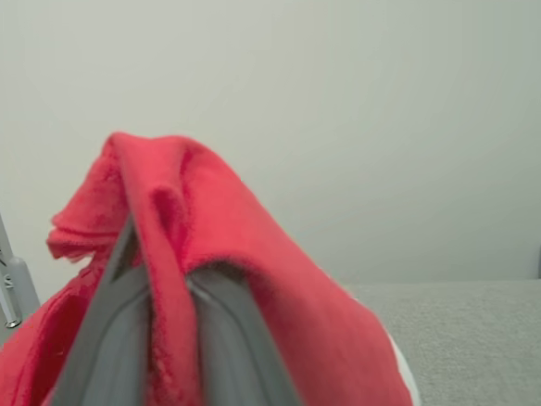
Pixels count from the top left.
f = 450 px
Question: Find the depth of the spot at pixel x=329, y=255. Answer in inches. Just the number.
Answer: 32.4

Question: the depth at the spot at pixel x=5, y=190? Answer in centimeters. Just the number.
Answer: 81.9

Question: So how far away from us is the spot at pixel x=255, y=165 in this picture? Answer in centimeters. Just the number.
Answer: 76.5

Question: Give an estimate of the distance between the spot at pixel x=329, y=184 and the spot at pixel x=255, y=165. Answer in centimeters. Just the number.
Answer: 12.4

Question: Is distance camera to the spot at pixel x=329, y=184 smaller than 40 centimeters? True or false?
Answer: false

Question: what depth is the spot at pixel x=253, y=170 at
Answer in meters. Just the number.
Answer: 0.767

